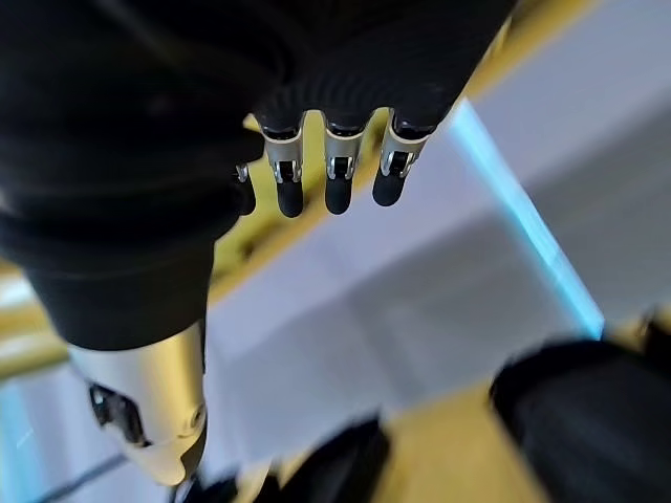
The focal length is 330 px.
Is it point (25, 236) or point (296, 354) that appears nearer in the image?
point (25, 236)

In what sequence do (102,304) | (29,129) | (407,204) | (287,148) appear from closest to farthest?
(29,129) < (102,304) < (287,148) < (407,204)

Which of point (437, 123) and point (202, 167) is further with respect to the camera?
point (437, 123)

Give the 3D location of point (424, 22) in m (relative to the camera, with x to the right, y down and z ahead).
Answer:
(0.019, -0.045, 0.061)

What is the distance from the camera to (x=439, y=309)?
85.0cm

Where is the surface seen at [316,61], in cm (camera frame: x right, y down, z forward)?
(-0.1, -3.9, 6.3)

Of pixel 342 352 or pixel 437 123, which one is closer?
pixel 437 123

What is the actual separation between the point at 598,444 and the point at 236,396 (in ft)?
3.39

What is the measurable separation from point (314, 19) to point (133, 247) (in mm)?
51

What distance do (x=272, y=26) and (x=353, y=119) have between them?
0.282ft

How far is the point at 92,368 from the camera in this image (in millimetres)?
93

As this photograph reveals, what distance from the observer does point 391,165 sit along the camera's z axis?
0.530 feet

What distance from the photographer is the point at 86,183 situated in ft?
0.17

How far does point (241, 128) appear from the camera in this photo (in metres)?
0.06

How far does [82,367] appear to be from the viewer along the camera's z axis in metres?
0.10

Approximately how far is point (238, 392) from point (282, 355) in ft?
0.73

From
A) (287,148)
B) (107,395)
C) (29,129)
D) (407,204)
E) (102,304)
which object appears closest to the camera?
(29,129)

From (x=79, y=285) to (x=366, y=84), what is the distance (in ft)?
0.25

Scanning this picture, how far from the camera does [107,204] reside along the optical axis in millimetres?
60

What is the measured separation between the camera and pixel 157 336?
89mm

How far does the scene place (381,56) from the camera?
6.7cm

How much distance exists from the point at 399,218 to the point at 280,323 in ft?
1.56

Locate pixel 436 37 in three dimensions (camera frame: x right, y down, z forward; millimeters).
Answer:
(23, -45, 65)
